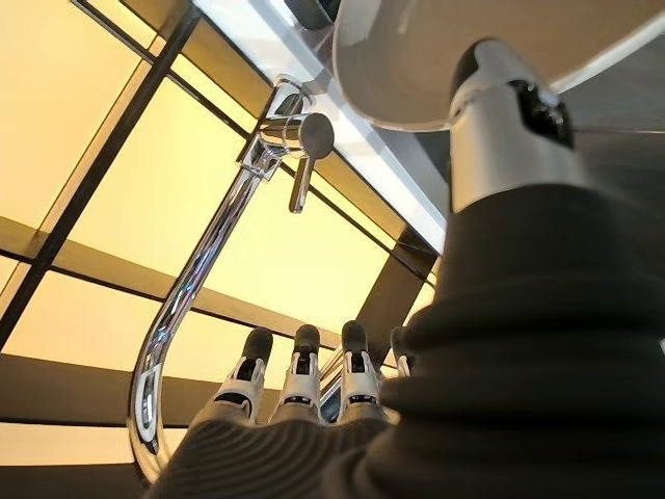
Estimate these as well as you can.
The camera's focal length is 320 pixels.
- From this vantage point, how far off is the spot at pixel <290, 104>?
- 34.1 centimeters
